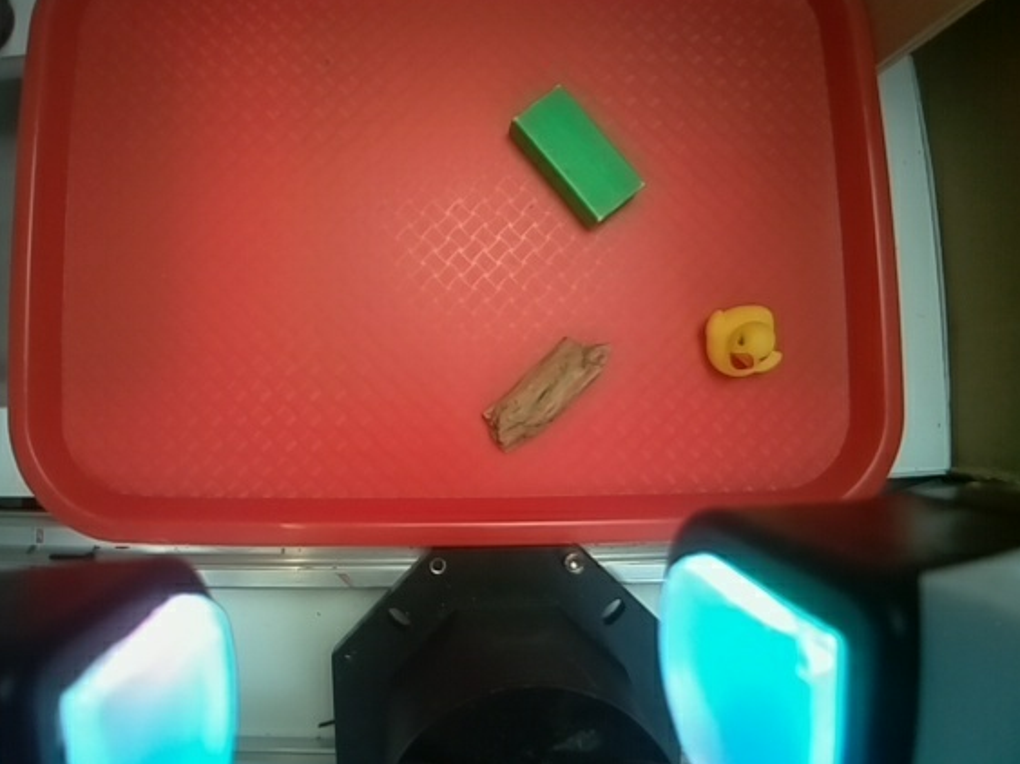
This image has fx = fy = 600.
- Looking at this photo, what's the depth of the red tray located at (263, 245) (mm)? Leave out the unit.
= 272
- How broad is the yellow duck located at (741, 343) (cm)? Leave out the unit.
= 3.1
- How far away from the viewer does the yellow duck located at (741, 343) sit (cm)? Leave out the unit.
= 26.5
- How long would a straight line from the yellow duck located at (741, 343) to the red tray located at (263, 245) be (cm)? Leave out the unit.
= 22.1
